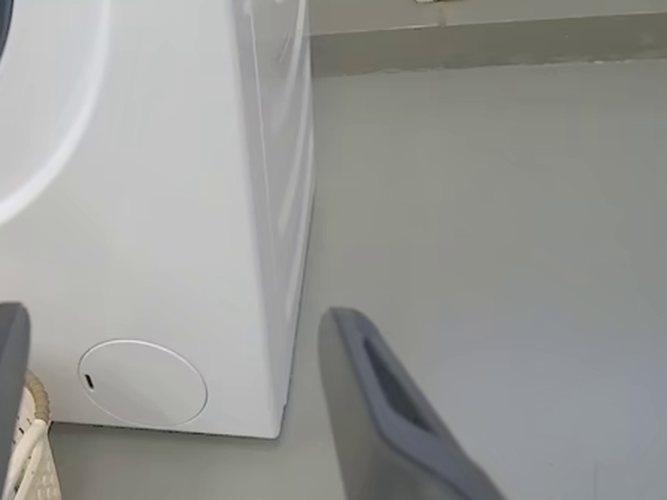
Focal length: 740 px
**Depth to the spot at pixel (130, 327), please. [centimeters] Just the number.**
54.1

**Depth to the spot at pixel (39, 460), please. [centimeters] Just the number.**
45.4

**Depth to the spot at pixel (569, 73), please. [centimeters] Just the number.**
114.1

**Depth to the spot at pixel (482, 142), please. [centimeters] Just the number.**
100.4

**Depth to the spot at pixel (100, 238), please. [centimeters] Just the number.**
48.8

